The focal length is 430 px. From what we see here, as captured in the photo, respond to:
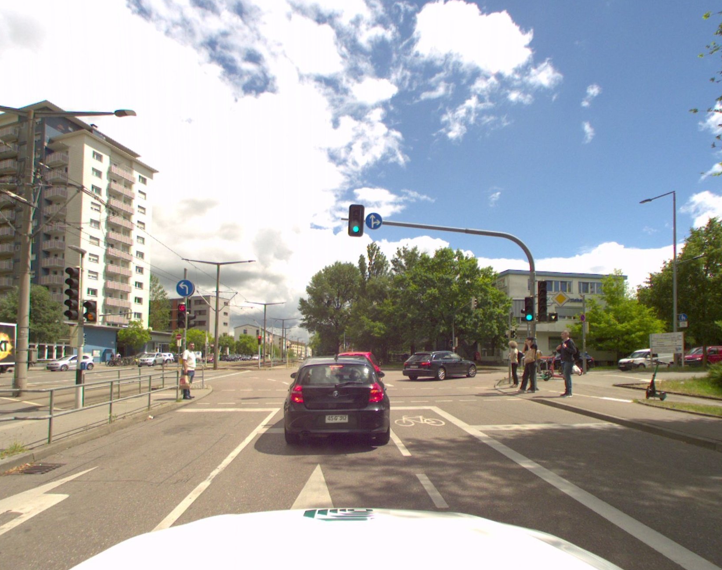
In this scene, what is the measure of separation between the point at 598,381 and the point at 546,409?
10916 millimetres

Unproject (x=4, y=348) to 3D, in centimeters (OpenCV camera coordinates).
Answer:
(-2063, 356, 2291)

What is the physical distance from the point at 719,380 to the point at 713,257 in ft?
32.6

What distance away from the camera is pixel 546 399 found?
11.4 meters

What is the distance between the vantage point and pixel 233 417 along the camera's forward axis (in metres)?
9.30

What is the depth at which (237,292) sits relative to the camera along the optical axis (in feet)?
125

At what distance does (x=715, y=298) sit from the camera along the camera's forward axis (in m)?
24.4

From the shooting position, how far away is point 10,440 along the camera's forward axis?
21.7 ft

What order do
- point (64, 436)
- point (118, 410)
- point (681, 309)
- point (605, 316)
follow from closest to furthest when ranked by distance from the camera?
point (64, 436), point (118, 410), point (681, 309), point (605, 316)

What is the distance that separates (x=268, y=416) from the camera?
9.26 meters

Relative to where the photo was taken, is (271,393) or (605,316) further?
(605,316)

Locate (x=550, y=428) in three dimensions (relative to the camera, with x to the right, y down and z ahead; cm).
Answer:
(351, 265, 789)

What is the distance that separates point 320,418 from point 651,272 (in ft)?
91.3

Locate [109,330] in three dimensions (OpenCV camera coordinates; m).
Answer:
(-39.82, 7.08, 64.14)

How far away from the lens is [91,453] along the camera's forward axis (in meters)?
5.77

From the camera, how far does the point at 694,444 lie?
6592 millimetres

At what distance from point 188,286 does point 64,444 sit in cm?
864

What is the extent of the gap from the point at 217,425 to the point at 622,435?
735cm

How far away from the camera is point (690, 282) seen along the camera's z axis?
27.0 meters

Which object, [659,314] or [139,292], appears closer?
[659,314]

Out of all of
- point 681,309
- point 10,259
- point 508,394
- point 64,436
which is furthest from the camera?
point 10,259

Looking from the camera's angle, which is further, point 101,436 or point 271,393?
point 271,393

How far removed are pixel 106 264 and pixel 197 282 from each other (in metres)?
65.6
